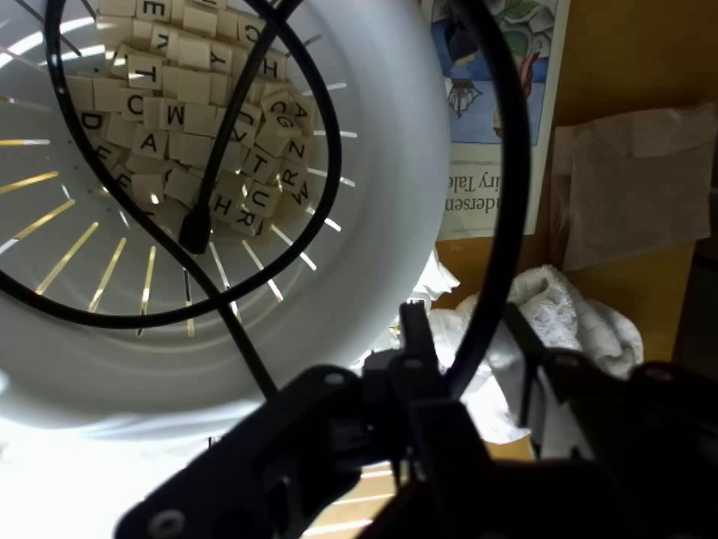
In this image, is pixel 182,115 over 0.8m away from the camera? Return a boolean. false
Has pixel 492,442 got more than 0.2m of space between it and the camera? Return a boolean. true
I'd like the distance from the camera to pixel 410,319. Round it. 0.15m
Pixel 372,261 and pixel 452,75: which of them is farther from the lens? pixel 452,75
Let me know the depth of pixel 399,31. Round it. 0.25m
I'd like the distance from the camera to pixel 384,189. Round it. 0.29m
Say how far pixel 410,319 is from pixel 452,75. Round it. 0.29m
